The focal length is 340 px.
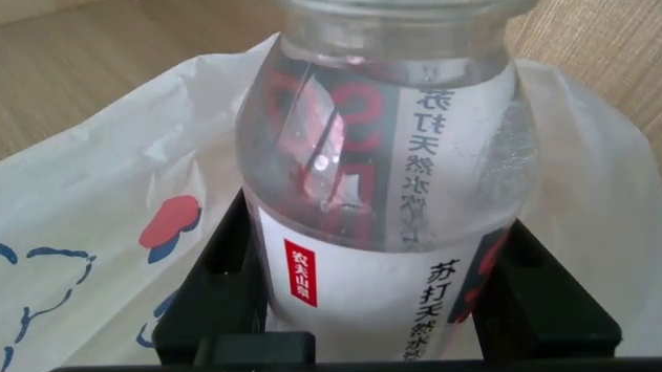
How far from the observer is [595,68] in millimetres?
234

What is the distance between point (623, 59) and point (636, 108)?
3.5 cm

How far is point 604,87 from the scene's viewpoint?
0.772 ft

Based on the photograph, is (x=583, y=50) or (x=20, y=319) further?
(x=583, y=50)

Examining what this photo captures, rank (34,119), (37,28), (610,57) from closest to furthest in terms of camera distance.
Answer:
(610,57) < (34,119) < (37,28)

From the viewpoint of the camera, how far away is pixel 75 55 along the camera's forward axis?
1.105 ft

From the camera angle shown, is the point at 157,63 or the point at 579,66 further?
the point at 157,63

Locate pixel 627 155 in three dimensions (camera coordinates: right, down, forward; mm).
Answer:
(108, -11, 125)

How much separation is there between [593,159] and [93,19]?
1.575 feet

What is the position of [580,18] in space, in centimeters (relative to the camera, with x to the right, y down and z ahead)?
(16.5, -11.1, 22.6)

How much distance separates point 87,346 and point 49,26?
0.40 metres

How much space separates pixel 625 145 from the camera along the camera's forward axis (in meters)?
0.13

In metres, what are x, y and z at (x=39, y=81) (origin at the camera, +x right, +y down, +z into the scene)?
(-0.266, -0.096, 0.309)

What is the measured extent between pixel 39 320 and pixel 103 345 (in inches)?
1.27

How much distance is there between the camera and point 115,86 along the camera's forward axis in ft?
1.01

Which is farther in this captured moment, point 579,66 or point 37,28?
point 37,28

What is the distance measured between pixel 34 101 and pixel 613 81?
1.474ft

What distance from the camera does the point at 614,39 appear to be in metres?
0.22

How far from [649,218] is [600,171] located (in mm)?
20

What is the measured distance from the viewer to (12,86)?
0.994 feet

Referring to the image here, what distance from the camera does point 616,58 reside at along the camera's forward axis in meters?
0.22

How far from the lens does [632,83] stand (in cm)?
22.4

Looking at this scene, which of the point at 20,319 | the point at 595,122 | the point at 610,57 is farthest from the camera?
the point at 610,57
